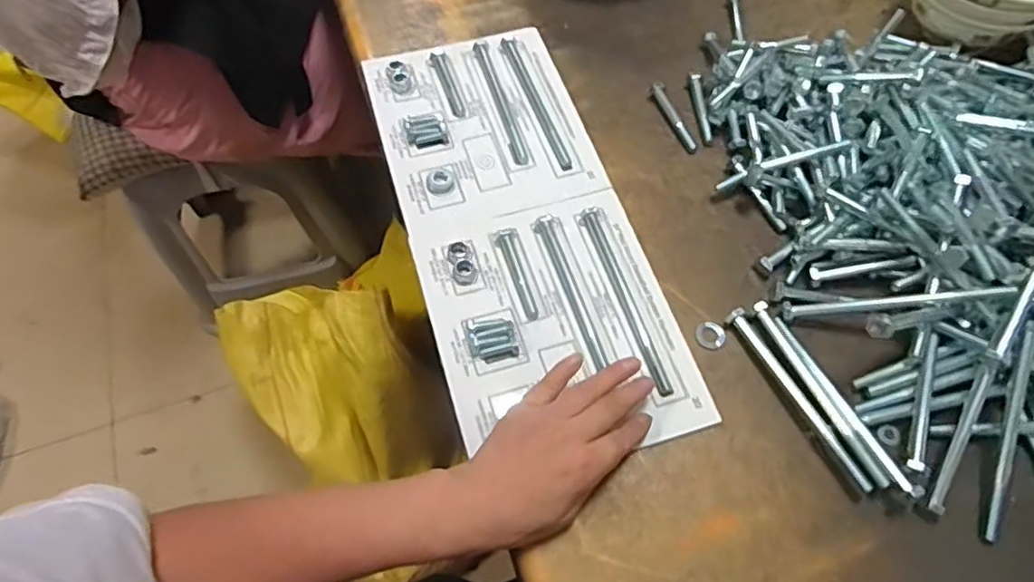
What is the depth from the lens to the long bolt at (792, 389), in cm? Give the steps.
Opposite edges: (731, 311), (871, 494)
Real size parallel to the image plane ≈ 17.1 cm
Apparent size = √((871 - 731)² + (494 - 311)²) = 230 px
Focal length ≈ 620 px
Depth = focal length × real size / apparent size = 620 × 17.1 / 230 = 46.1 cm
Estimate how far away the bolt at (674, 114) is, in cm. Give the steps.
Opposite edges: (653, 84), (694, 154)
Real size parallel to the image plane ≈ 7.8 cm
Apparent size = √((694 - 653)² + (154 - 84)²) = 81 px
Depth = focal length × real size / apparent size = 620 × 7.8 / 81 = 59.7 cm
